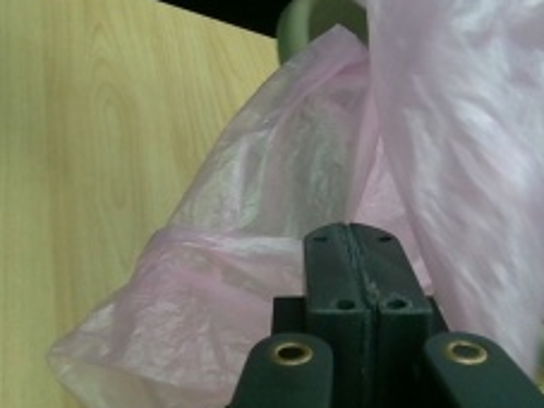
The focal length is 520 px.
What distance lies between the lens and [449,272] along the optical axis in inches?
4.53

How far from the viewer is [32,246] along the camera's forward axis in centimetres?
30.8

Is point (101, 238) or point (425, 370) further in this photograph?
point (101, 238)

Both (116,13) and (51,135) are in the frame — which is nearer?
(51,135)

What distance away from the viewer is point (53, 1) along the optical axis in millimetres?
460

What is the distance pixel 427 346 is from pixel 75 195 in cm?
31.0

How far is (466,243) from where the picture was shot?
4.63 inches

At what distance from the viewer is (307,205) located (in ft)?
0.569

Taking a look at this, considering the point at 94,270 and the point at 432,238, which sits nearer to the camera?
the point at 432,238

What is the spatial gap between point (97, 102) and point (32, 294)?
6.80 inches

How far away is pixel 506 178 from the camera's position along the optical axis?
4.90 inches

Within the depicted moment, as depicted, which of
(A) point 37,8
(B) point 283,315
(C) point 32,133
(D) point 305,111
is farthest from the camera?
(A) point 37,8

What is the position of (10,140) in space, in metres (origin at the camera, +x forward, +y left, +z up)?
(0.348, 0.167, 0.040)

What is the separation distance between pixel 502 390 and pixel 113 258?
29.4cm

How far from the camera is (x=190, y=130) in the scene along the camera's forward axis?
43.8 centimetres

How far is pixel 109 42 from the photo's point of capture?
0.460m

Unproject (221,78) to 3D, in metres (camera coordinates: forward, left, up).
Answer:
(0.508, 0.047, 0.119)

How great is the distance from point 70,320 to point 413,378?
0.828ft

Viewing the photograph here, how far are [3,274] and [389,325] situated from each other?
26.7 cm

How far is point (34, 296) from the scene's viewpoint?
0.289 meters

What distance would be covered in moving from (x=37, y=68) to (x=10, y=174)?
107 mm

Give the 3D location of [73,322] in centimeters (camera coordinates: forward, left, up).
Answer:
(29.0, 10.9, -6.5)

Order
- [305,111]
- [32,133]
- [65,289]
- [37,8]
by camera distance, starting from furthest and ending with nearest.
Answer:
[37,8] > [32,133] > [65,289] > [305,111]
